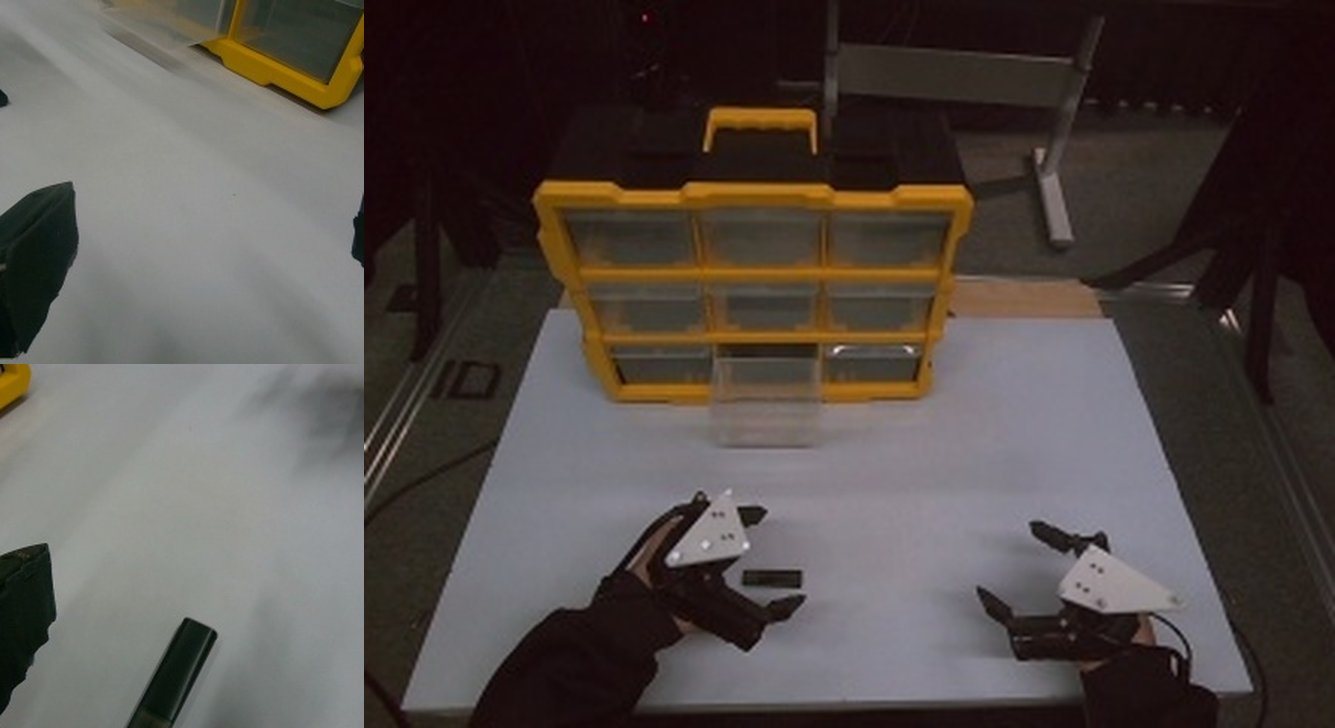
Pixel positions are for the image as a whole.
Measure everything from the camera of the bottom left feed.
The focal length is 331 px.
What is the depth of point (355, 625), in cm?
17.2
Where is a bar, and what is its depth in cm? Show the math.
Position in the image: (173, 671)
Edge pixels: (155, 671), (192, 689)
Span in the image = sqrt((192 - 155)^2 + (689 - 671)^2) = 41 px
Real span: about 1.8 cm
Depth = focal length * real span / span in the image = 331 * 1.8 / 41 = 14.5 cm
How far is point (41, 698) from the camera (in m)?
0.148
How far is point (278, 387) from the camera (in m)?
0.321
